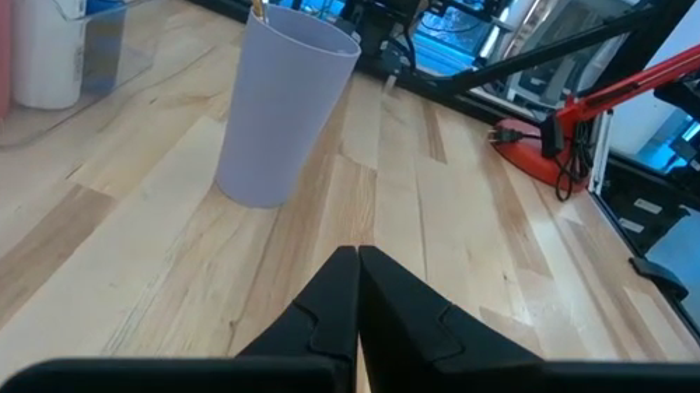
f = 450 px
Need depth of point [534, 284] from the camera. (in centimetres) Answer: 40.4
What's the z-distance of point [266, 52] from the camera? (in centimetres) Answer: 27.0
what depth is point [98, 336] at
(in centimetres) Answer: 21.2
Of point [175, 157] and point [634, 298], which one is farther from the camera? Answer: point [634, 298]
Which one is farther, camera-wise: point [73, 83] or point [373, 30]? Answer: point [373, 30]
